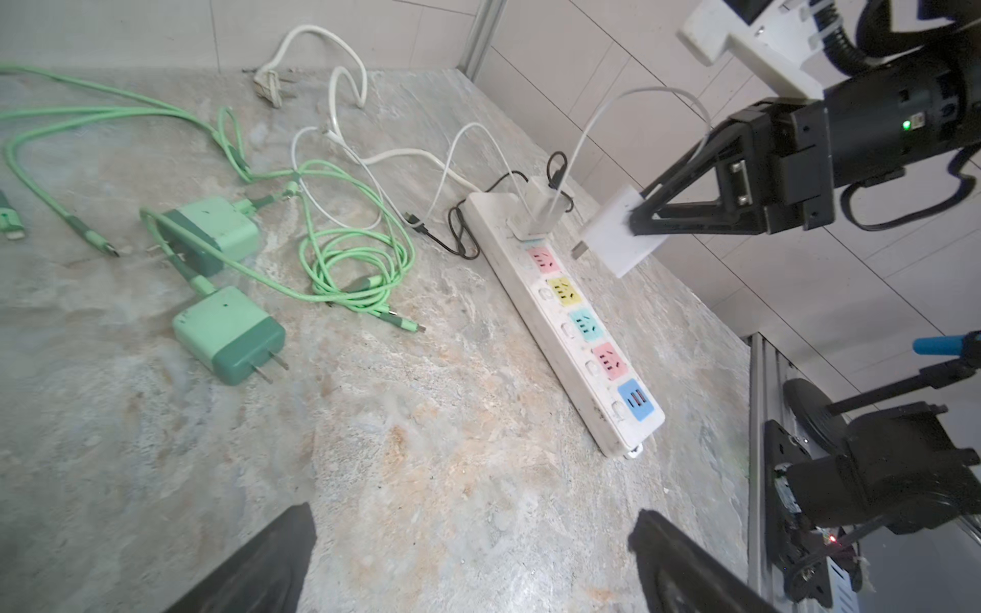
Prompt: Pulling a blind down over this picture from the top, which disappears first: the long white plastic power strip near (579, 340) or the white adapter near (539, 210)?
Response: the white adapter

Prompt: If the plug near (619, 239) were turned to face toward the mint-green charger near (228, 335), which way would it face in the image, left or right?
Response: left

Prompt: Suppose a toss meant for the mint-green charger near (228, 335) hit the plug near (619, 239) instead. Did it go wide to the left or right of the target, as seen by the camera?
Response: right

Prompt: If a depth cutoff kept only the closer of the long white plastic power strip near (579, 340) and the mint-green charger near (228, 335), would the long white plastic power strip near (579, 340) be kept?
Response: no

